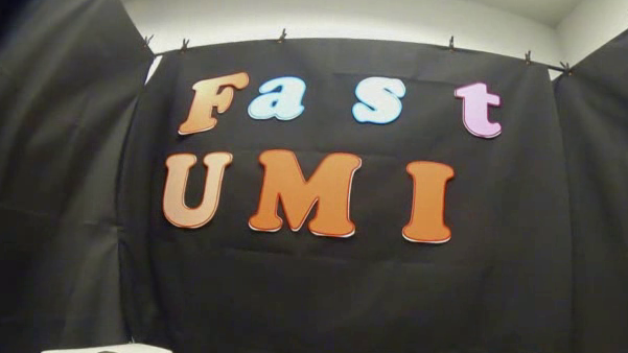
sensor-to-black cloth wall near (x=414, y=312) distance: 107 cm
sensor-to-point (x=182, y=142) distance: 155 cm
sensor-to-point (x=625, y=246) distance: 76 cm
sensor-to-point (x=400, y=130) distance: 135 cm
sensor-to-point (x=565, y=289) distance: 96 cm
sensor-to-point (x=452, y=97) distance: 138 cm
point (x=352, y=211) vs point (x=234, y=116) nearer camera: point (x=352, y=211)
